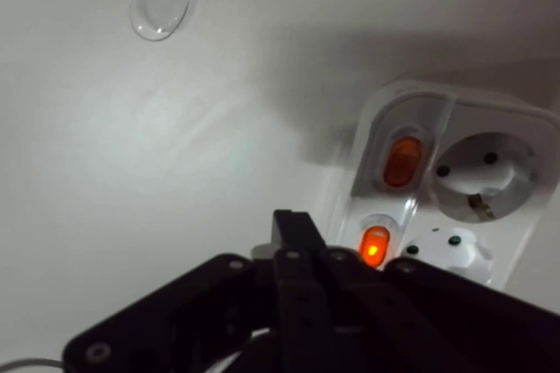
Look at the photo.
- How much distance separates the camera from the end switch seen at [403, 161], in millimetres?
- 182 millimetres.
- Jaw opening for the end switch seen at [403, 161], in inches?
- 0.6 inches.
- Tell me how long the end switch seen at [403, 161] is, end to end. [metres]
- 0.024 metres.
